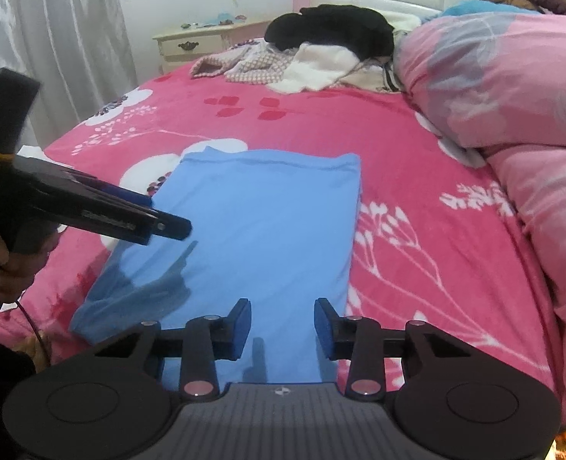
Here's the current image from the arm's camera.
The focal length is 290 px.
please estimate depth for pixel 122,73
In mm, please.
1257 mm
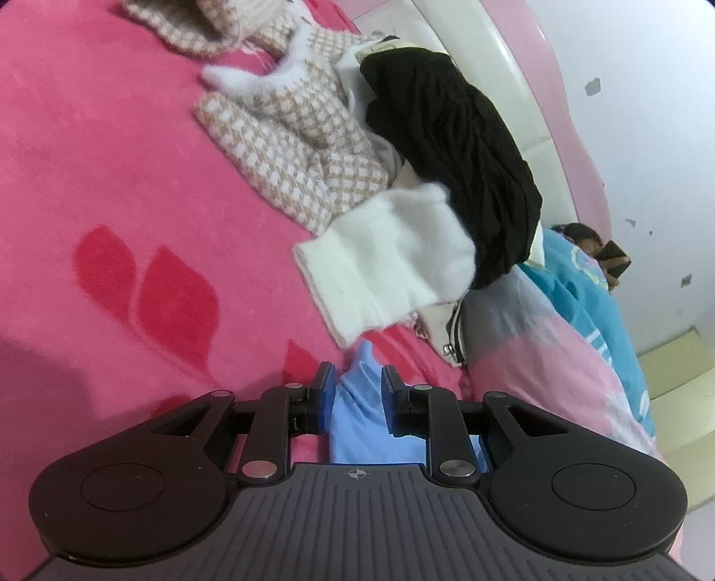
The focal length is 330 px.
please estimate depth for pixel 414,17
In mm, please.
733 mm
